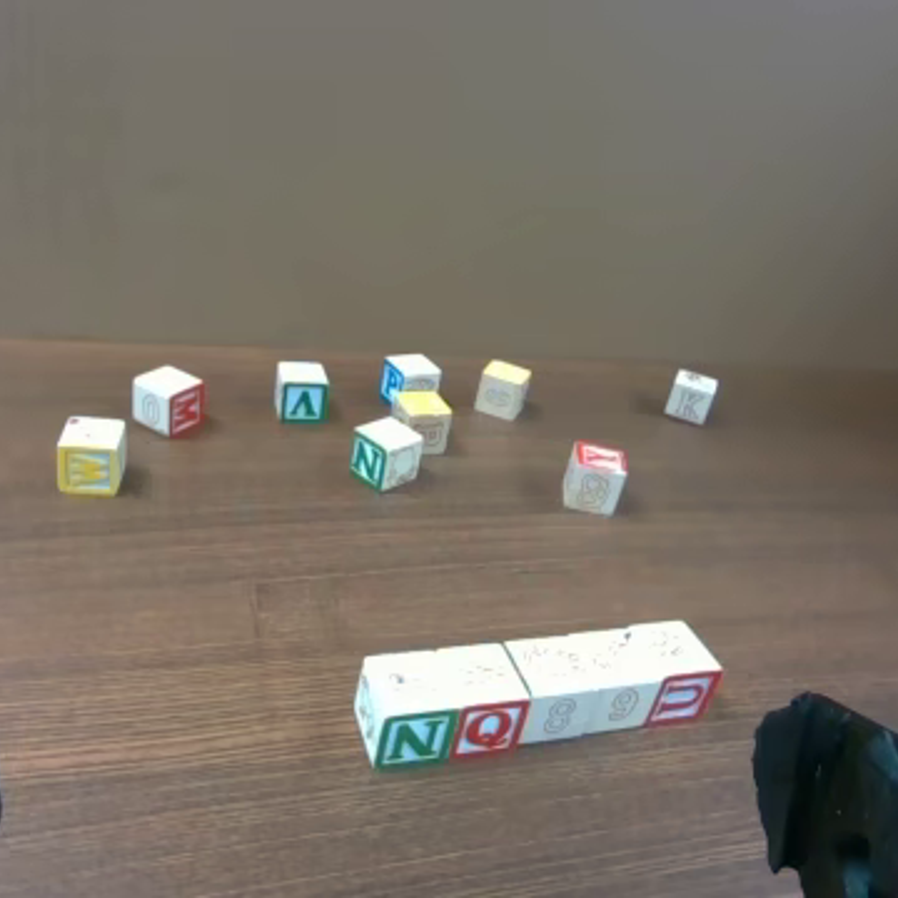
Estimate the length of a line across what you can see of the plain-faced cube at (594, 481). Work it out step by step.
True size ≈ 3.8 cm
Endpoints: (586, 510), (604, 447)
Size in pixels = √((604 - 586)² + (510 - 447)²) = 66 px
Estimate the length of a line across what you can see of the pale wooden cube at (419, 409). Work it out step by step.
True size ≈ 4.4 cm
Endpoints: (403, 390), (448, 443)
Size in pixels = √((448 - 403)² + (443 - 390)²) = 70 px
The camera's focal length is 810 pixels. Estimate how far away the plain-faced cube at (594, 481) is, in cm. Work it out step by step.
Distance from the camera = focal length × true size / size in pixels = 810 × 3.8 / 66 = 46.6 cm
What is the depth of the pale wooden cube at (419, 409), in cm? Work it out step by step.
Distance from the camera = focal length × true size / size in pixels = 810 × 4.4 / 70 = 50.9 cm
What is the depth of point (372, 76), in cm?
54.8
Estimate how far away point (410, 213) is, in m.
0.60
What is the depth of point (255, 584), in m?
0.38
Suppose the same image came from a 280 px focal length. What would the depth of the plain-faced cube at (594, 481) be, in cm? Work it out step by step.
Distance from the camera = focal length × true size / size in pixels = 280 × 3.8 / 66 = 16.1 cm
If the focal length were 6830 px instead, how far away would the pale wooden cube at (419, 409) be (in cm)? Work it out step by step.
Distance from the camera = focal length × true size / size in pixels = 6830 × 4.4 / 70 = 429.3 cm
